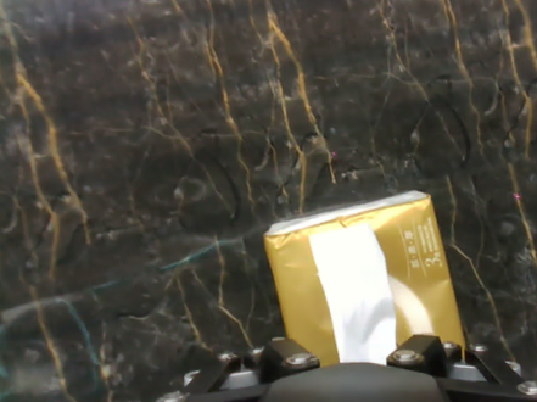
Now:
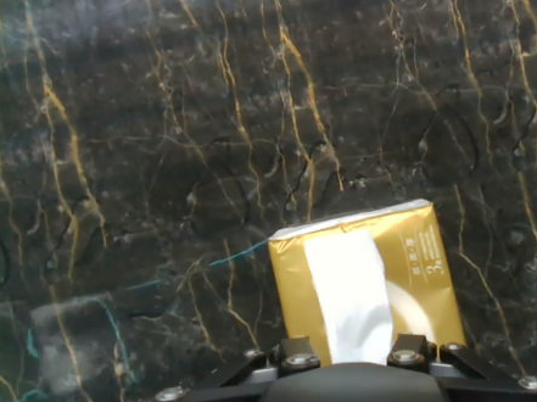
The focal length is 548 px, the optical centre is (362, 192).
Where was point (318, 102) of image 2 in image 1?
[309, 93]
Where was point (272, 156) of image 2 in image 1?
[262, 148]
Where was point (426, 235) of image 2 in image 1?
[425, 228]
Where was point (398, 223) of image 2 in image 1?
[397, 216]
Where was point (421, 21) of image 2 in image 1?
[412, 10]
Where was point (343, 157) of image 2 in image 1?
[335, 149]
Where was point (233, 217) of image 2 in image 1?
[222, 211]
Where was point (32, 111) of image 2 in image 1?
[5, 101]
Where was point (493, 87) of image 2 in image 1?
[484, 78]
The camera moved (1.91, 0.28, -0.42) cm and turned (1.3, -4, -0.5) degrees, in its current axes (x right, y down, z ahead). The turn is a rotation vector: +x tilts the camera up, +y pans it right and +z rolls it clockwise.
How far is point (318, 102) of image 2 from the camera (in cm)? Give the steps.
In image 1: (309, 93)
Lens distortion: small
Without the rotation = (309, 93) rotated by (-1.3, 4, 0.5) degrees = (348, 106)
Disparity in x = 348 − 318 = 30 px
Pixels from centre = 348 − 362 = -14 px
Depth = (focal length × move right − pixels from centre × move ahead) / disparity = (548 × 1.91 − (-14) × (-0.42)) / 30 = (1046.68 − 5.88) / 30 = 1040.8 / 30 = 34.7 cm
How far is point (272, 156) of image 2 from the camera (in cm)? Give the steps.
In image 1: (262, 148)
Lens distortion: small
Without the rotation = (262, 148) rotated by (-1.3, 4, 0.5) degrees = (302, 160)
Disparity in x = 302 − 272 = 30 px
Pixels from centre = 302 − 362 = -60 px
Depth = (focal length × move right − pixels from centre × move ahead) / disparity = (548 × 1.91 − (-60) × (-0.42)) / 30 = (1046.68 − 25.2) / 30 = 1021.48 / 30 = 34.0 cm
